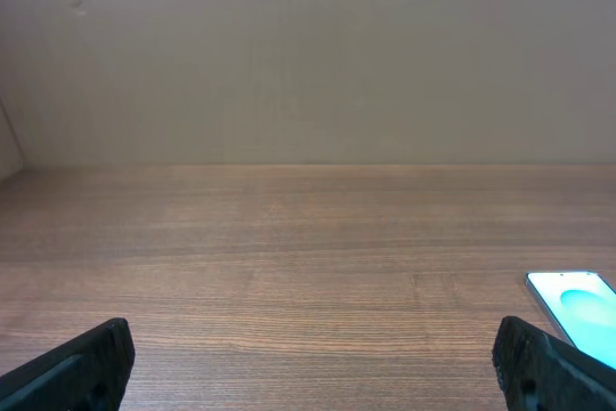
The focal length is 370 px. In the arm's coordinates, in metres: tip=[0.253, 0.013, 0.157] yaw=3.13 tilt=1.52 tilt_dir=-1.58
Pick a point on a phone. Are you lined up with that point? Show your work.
Phone: at (597, 321)
Where the gripper would land, going straight down: below the image
Gap right in the image ≈ 0.239 m
Gap up in the image ≈ 0.161 m
Image right, in the arm's axes = (cos(yaw), sin(yaw)) = (cos(3.13), sin(3.13)) = (-1.000, 0.012)
Image up, in the arm's axes = (-sin(yaw), cos(yaw)) = (-0.012, -1.000)
Move = gap right × image right + gap up × image up = 0.239 × (-1.000, 0.012) + 0.161 × (-0.012, -1.000) = (-0.241, -0.158) m
New position = tip + move = (0.253, 0.013) + (-0.241, -0.158) = (0.012, -0.145) m
Distance to move = √((-0.241)² + (-0.158)²) = 0.288 m
Lined up (within 0.02 m)? 0.288 ≥ 0.02, so no
